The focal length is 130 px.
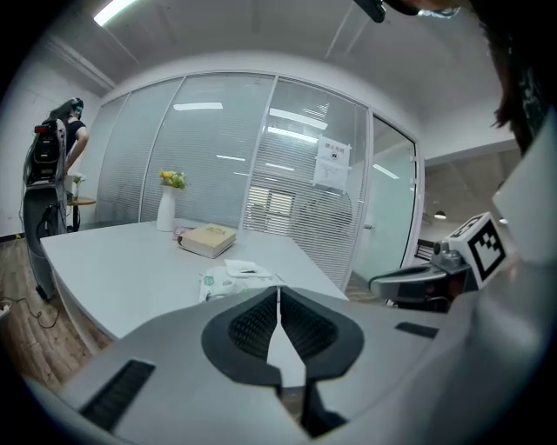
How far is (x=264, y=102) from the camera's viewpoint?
100.8 cm

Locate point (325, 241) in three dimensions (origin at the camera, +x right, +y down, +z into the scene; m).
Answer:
(0.437, 0.174, 1.188)

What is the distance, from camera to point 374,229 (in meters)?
1.86

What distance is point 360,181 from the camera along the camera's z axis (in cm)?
118.2

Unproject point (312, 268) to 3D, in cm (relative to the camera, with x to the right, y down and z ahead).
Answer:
(13.4, 18.3, 50.2)

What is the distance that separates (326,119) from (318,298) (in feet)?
5.10

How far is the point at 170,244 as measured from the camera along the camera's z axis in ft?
1.41

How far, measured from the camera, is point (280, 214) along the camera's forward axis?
1116mm

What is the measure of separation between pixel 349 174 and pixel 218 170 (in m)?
1.22

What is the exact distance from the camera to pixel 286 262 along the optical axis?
528 millimetres

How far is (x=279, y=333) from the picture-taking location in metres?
0.18

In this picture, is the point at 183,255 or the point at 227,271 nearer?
the point at 227,271

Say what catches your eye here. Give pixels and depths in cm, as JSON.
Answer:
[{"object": "pack", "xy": [228, 278], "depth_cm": 23.8}]

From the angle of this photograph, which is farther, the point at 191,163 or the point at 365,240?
the point at 365,240

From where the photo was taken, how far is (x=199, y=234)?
0.47 m

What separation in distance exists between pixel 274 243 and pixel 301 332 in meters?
0.72

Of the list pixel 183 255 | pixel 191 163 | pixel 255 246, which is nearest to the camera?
pixel 183 255

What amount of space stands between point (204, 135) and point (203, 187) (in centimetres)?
50.9
